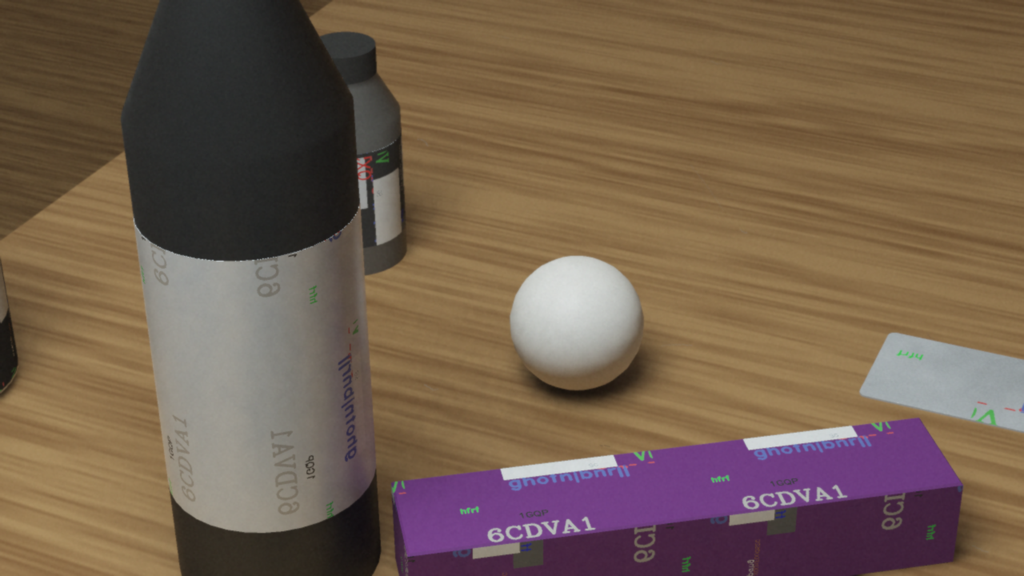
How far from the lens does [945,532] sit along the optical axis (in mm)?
697

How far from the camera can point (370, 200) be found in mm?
873

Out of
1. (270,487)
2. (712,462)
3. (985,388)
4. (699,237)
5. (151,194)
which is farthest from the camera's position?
(699,237)

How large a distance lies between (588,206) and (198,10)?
0.39m

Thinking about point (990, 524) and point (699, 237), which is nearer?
point (990, 524)

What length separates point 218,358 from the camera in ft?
2.05

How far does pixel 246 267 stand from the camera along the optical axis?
0.61 metres

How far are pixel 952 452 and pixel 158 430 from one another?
1.071 ft

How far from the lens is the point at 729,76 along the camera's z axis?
3.541 feet

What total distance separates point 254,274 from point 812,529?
22.5cm

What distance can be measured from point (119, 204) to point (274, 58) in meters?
0.39

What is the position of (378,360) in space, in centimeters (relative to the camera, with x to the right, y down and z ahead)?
(-5.9, 3.2, 82.9)

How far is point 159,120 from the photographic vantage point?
59.2 cm

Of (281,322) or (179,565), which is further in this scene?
(179,565)

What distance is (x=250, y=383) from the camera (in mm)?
630

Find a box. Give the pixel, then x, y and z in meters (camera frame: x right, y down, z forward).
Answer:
(694, 510), at (0.065, 0.080, 0.674)

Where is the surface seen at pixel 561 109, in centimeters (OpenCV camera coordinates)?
(2.7, -9.9, 104.5)

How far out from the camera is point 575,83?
3.522 ft
